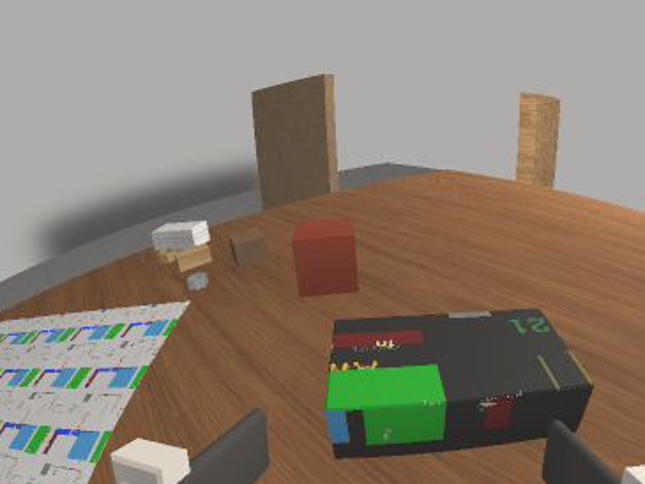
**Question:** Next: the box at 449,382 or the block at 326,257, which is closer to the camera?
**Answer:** The box

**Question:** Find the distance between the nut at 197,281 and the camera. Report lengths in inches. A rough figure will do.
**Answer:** 12 inches

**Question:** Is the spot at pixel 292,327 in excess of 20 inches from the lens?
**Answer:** No

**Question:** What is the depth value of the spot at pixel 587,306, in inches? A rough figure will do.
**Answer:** 9 inches

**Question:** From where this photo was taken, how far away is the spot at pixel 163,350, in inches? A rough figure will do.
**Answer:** 9 inches

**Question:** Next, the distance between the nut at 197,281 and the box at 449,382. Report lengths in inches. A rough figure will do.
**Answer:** 9 inches

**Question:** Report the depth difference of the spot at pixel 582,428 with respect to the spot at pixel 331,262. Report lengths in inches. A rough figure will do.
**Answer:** -6 inches

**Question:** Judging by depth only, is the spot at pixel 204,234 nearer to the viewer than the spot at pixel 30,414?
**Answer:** No

